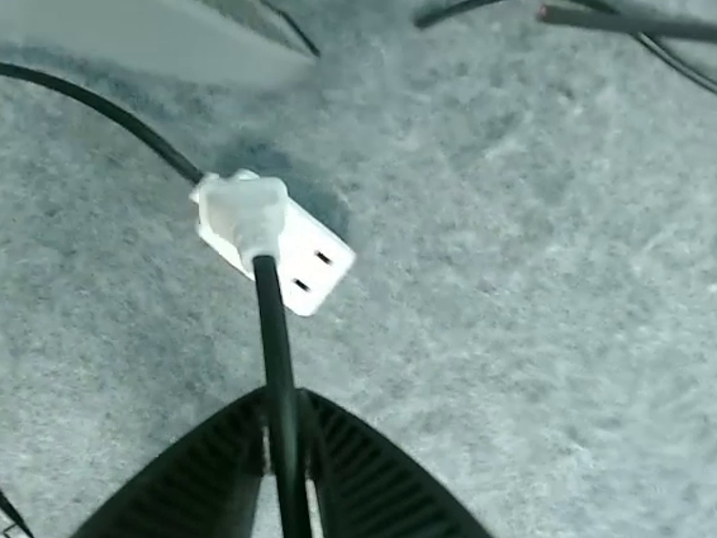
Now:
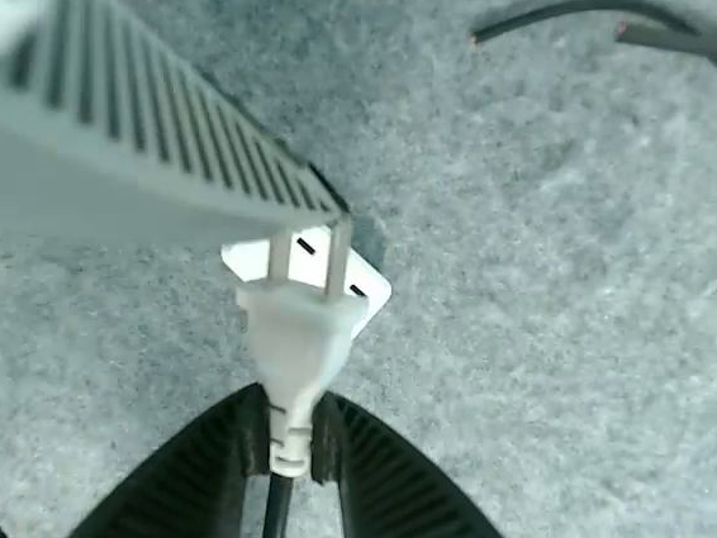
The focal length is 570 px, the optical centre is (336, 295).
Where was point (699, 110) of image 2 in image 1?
[627, 82]
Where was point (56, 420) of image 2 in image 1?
[55, 394]
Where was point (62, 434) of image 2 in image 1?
[61, 407]
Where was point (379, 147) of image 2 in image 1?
[339, 130]
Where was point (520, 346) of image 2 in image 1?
[478, 303]
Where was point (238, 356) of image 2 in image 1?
[222, 327]
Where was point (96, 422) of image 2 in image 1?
[92, 394]
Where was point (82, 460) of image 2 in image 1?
[80, 430]
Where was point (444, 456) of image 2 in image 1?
[418, 413]
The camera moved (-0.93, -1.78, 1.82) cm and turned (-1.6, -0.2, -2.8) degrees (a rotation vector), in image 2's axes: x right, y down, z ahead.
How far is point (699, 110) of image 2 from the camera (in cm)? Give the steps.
Match in image 1: (627, 82)
Lens distortion: small
Corrected for the turn = (627, 82) rotated by (1.6, 0.2, 2.8) degrees = (643, 78)
Disparity in x = 643 - 699 = -56 px
Pixels from centre = 643 - 336 = 307 px
Depth = (focal length · move right - pixels from centre · move ahead) / disparity = (570 · (-0.93) - 307 · 1.82) / (-56) = (-530.1 - 558.74) / (-56) = -1088.84 / (-56) = 19.4 cm
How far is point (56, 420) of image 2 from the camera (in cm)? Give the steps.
Match in image 1: (55, 394)
Lens distortion: small
Corrected for the turn = (55, 394) rotated by (1.6, 0.2, 2.8) degrees = (55, 364)
Disparity in y = 364 - 420 = -56 px
Pixels from centre = 364 - 295 = 69 px
Depth = (focal length · move down - pixels from centre · move ahead) / disparity = (570 · (-1.78) - 69 · 1.82) / (-56) = (-1014.6 - 125.58) / (-56) = -1140.18 / (-56) = 20.4 cm
